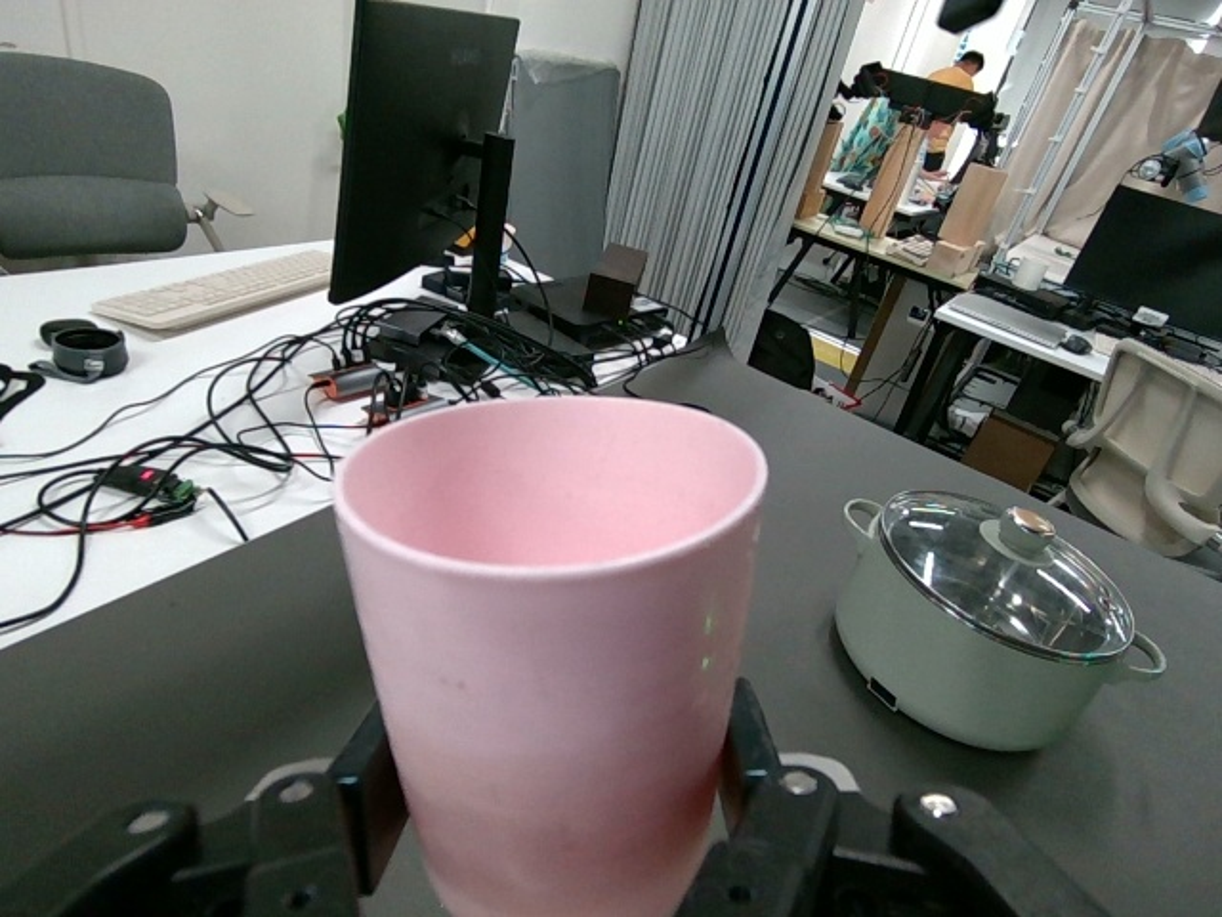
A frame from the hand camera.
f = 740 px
**Which would the camera see as farther away: the keyboard at 986,310 or the pot?
a: the keyboard
b: the pot**
a

**I'd like to know the width of the pot.
a: 41.0 centimeters
b: 24.2 centimeters
c: 14.3 centimeters**
b

